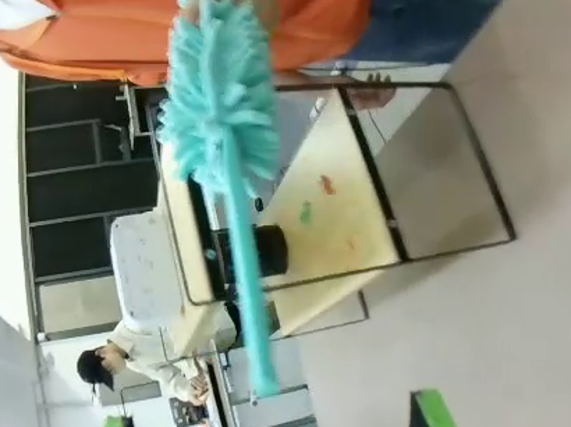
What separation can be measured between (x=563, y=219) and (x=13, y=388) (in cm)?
501.2

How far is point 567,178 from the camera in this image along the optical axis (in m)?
0.437

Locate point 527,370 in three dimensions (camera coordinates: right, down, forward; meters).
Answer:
(0.279, 0.173, 0.508)

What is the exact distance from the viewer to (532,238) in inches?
19.30

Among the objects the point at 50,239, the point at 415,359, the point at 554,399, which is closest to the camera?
the point at 554,399

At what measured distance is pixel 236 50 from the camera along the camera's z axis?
0.339 meters

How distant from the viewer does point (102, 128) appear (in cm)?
629.1

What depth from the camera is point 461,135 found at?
22.83 inches

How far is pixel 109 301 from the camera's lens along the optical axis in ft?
19.855

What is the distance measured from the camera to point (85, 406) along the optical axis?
17.565ft

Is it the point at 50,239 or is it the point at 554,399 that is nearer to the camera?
the point at 554,399

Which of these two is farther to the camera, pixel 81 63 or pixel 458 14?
pixel 458 14

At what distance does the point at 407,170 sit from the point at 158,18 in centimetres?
41.1

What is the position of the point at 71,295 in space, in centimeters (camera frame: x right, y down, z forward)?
(-270.8, 101.0, 588.2)

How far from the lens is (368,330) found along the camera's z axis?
86.9 centimetres

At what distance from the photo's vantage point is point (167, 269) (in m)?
0.579

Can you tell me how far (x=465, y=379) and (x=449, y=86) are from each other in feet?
1.245

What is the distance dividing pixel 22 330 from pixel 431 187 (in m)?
5.759

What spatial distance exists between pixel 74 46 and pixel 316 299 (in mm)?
527

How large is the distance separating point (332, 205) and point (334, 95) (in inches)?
4.91

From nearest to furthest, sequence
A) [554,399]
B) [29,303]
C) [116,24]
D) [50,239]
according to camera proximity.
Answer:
1. [554,399]
2. [116,24]
3. [29,303]
4. [50,239]

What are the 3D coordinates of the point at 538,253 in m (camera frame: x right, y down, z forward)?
(0.268, 0.038, 0.483)

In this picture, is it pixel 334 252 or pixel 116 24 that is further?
pixel 116 24
